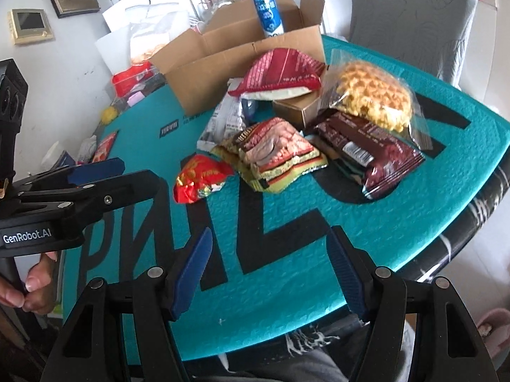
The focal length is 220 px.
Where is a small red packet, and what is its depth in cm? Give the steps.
Position in the image: (200, 182)
Edge pixels: (183, 165), (212, 192)
Apparent span = sqrt((212 - 183)^2 + (192 - 165)^2) = 40 px
True span ≈ 3.8 cm
Distance = focal length * true span / apparent span = 220 * 3.8 / 40 = 20.9 cm
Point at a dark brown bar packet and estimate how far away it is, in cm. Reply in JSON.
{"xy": [373, 156], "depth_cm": 15.6}
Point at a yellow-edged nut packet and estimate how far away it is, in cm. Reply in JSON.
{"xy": [274, 152], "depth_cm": 16.5}
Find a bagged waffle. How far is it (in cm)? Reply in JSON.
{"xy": [375, 99], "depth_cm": 17.4}
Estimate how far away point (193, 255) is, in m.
0.089
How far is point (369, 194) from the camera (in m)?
0.154
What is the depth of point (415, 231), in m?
0.126
